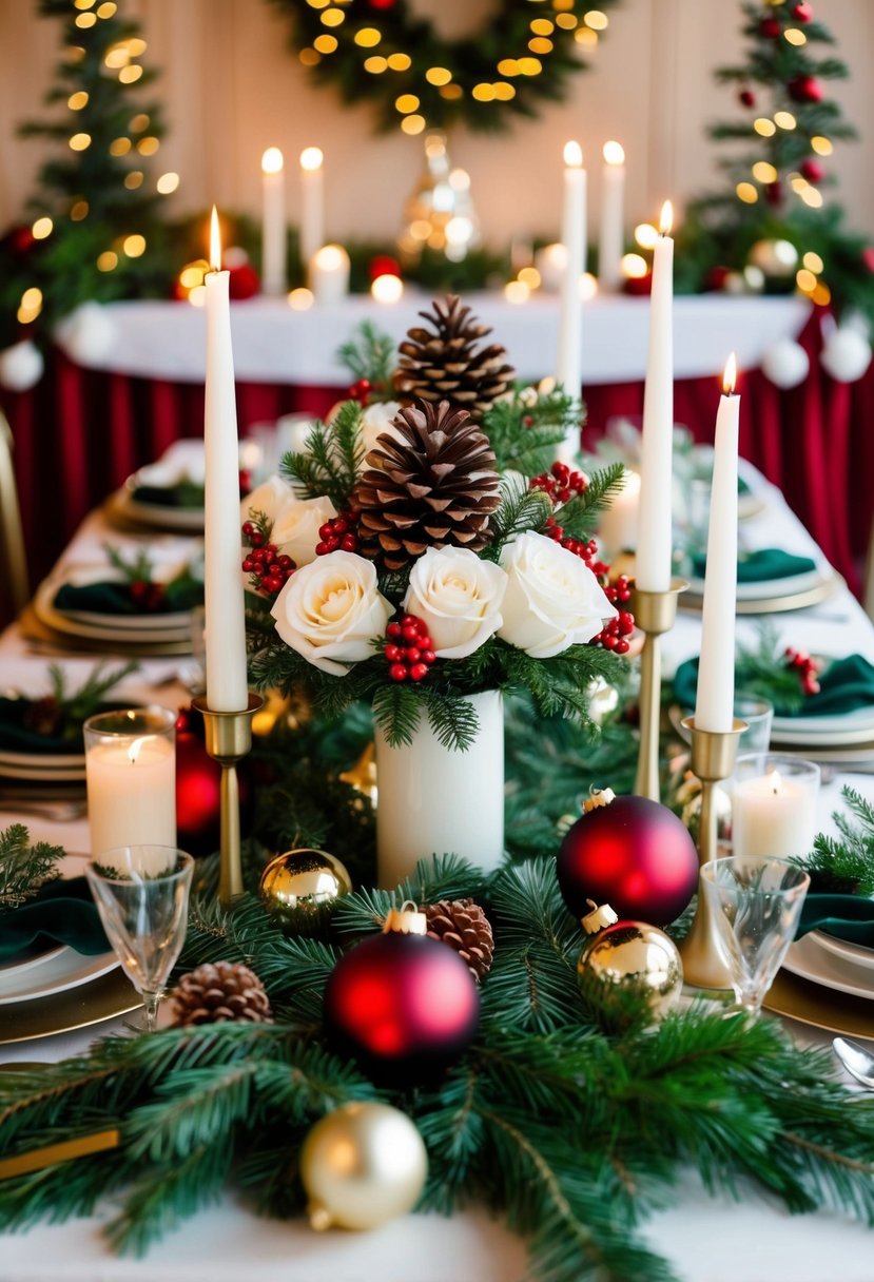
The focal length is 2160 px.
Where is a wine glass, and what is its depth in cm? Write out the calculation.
Pixel: (143, 913)
Edge pixels: (137, 847), (153, 1031)
Size in pixels = sqrt((153 - 137)^2 + (1031 - 847)^2) = 185 px
True size: about 9.0 cm
Distance from the camera = focal length * true size / size in pixels = 2160 * 9.0 / 185 = 105.1 cm
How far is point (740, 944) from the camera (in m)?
1.052
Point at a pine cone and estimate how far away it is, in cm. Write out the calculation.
Pixel: (427, 486)
Edge pixels: (385, 565), (467, 411)
Size in pixels = sqrt((467 - 385)^2 + (565 - 411)^2) = 174 px
True size: about 9.3 cm
Distance from the camera = focal length * true size / size in pixels = 2160 * 9.3 / 174 = 115.4 cm
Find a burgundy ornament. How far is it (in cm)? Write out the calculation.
Pixel: (402, 1007)
Edge pixels: (328, 978), (474, 1034)
Size in pixels = sqrt((474 - 328)^2 + (1034 - 978)^2) = 156 px
True size: about 7.3 cm
Distance from the camera = focal length * true size / size in pixels = 2160 * 7.3 / 156 = 101.1 cm
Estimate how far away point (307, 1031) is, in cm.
104.2
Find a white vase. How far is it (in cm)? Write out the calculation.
Pixel: (442, 797)
Edge pixels: (386, 888), (499, 693)
Size in pixels = sqrt((499 - 386)^2 + (888 - 693)^2) = 225 px
True size: about 12.6 cm
Distance from the camera = focal length * true size / size in pixels = 2160 * 12.6 / 225 = 121.0 cm
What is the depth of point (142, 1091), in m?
1.015
